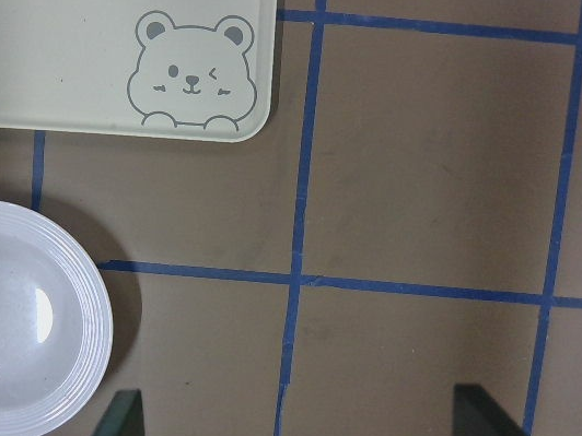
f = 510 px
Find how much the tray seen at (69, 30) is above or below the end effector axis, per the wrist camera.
I'd say 18.8cm up.
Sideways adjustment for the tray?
17.9cm left.
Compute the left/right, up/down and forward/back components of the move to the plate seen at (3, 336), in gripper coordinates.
Go 25.0cm left, 9.0cm down and 30.6cm forward.
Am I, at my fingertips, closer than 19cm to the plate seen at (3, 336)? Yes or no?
No.
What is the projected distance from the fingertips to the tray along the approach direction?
Still 31.1cm.
